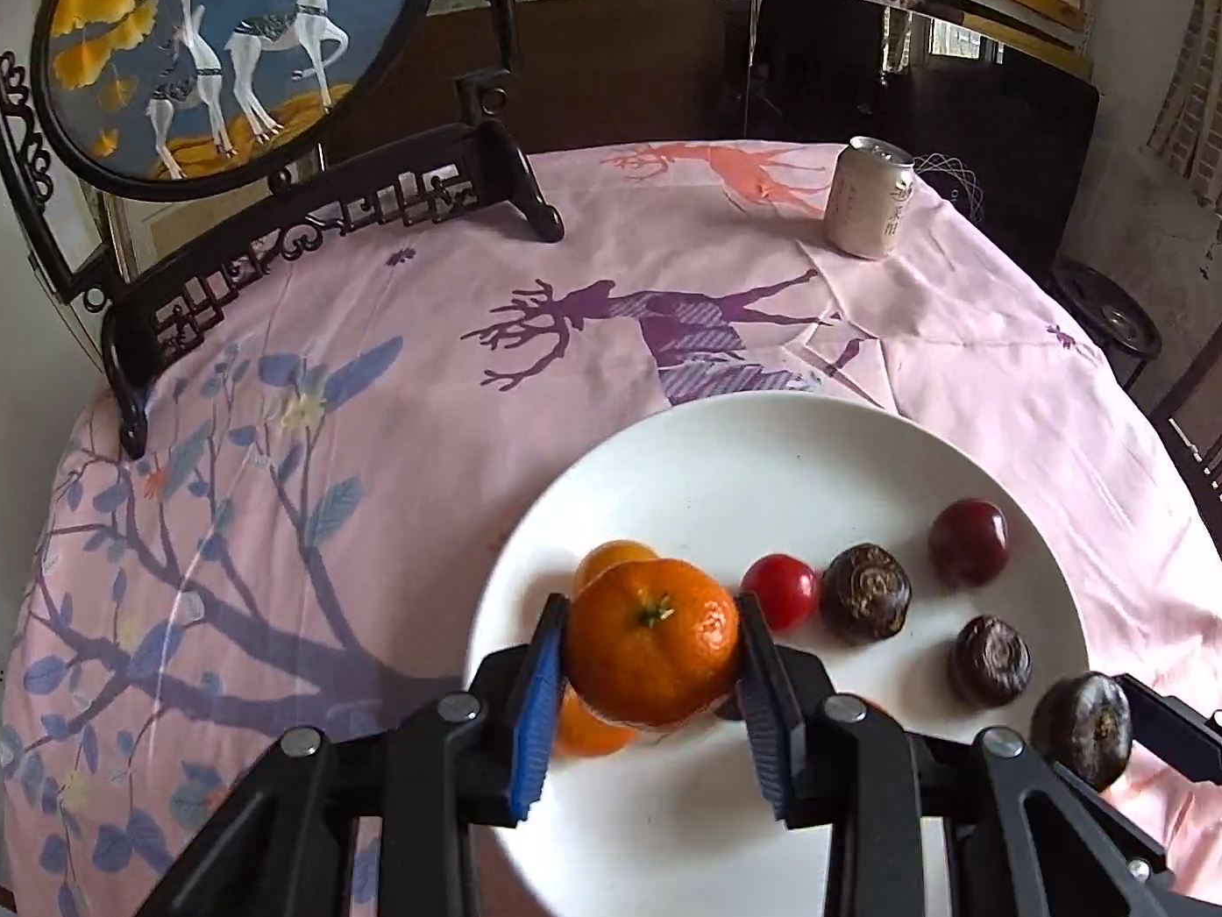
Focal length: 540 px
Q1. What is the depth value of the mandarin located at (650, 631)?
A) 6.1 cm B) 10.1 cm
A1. B)

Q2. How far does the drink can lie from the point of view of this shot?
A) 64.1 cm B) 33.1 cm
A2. B)

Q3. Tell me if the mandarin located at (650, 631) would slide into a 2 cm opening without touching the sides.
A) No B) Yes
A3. A)

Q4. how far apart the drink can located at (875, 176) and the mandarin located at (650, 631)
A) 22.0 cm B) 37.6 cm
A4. B)

